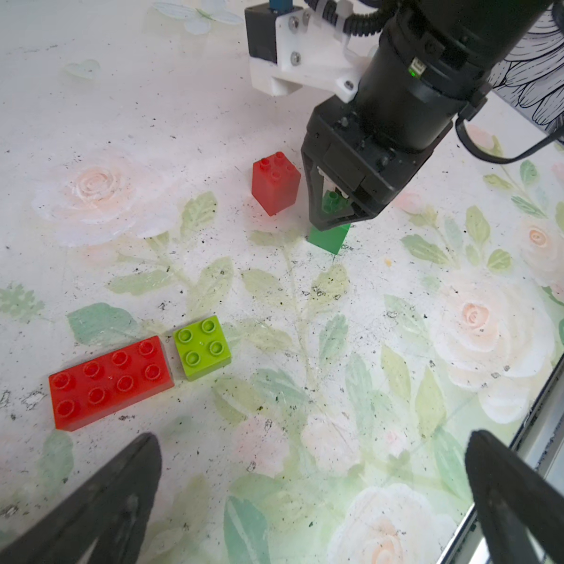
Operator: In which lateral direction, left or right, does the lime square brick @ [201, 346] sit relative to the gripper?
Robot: Left for the lime square brick @ [201, 346].
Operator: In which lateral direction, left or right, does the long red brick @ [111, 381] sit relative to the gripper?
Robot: Left for the long red brick @ [111, 381].
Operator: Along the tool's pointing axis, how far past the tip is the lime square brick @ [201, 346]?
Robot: 10.9 cm ahead.
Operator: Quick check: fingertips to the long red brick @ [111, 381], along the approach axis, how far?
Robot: Looks like 8.5 cm.
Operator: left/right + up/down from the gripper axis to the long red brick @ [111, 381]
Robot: Move the gripper 12.9 cm left and 5.8 cm down.
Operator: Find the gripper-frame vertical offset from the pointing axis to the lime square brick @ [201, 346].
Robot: Go 5.2 cm down.
